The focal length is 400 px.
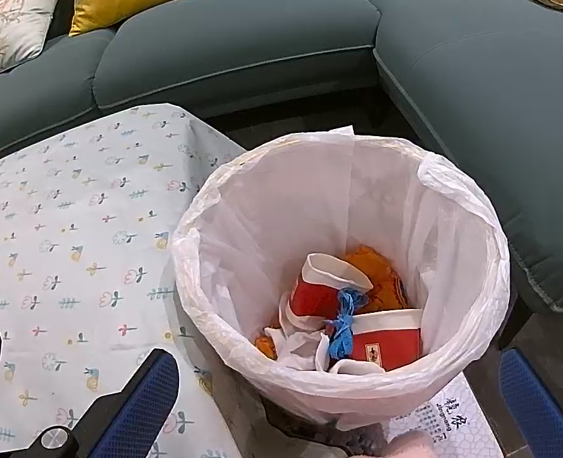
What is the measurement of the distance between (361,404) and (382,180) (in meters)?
0.237

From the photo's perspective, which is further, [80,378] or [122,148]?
[122,148]

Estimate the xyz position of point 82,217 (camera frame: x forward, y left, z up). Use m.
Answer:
(0.391, 0.214, 0.013)

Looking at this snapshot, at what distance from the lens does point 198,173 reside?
44.5cm

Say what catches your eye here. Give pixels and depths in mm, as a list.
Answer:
- white plastic liner [338,260]: 445 mm
- blue twist [343,325]: 394 mm
- printed book [451,435]: 405 mm

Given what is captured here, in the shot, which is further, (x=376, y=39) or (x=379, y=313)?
(x=376, y=39)

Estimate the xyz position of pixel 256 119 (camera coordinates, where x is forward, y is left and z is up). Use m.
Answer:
(1.229, 0.085, 0.342)

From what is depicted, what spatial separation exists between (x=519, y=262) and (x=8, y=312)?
0.588 m

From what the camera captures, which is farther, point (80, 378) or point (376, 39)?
point (376, 39)

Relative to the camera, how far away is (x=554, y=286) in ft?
1.297

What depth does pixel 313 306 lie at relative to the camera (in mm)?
435

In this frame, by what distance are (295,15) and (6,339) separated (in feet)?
2.807

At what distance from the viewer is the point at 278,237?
0.427 metres

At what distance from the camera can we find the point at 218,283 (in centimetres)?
34.3

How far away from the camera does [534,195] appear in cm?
43.4

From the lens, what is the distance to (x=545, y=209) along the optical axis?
16.48 inches

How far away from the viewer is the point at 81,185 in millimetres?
428

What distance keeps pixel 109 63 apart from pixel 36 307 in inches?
28.63
